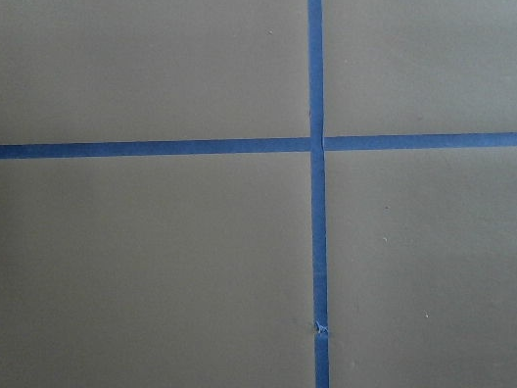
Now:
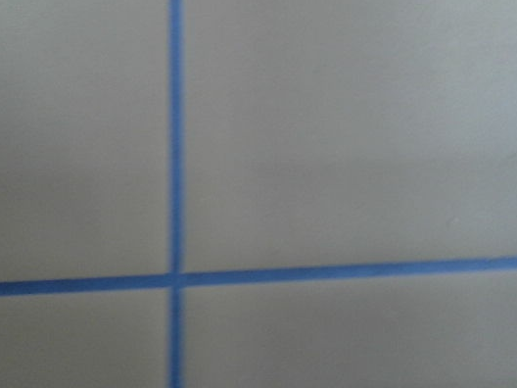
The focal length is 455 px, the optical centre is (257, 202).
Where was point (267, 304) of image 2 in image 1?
[403, 172]
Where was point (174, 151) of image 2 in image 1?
[311, 9]
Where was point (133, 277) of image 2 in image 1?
[268, 141]
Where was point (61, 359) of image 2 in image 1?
[198, 218]
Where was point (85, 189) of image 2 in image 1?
[219, 48]
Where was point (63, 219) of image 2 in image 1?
[196, 80]
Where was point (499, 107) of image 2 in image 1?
out of view
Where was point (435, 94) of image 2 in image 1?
out of view
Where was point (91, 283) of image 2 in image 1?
[226, 146]
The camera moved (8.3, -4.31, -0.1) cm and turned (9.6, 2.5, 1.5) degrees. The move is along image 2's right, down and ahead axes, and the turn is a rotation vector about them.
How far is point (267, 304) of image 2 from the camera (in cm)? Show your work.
Same point in image 1: (403, 172)
Lens distortion: small
With the camera's turn undone = (403, 172) rotated by (-9.6, -2.5, -1.5) degrees = (382, 245)
Parallax in x = 382 - 267 = 115 px
Pixels from centre = 382 - 257 = 125 px
Depth = (focal length × move right - pixels from centre × move ahead) / parallax = (455 × 8.3 - 125 × (-0.1)) / 115 = (3776.5 - (-12.5)) / 115 = 3789 / 115 = 32.9 cm
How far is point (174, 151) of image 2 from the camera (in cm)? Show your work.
Same point in image 1: (311, 9)
Lens distortion: small
With the camera's turn undone = (311, 9) rotated by (-9.6, -2.5, -1.5) degrees = (285, 93)
Parallax in x = 285 - 174 = 111 px
Pixels from centre = 285 - 257 = 28 px
Depth = (focal length × move right - pixels from centre × move ahead) / parallax = (455 × 8.3 - 28 × (-0.1)) / 111 = (3776.5 - (-2.8)) / 111 = 3779.3 / 111 = 34.0 cm
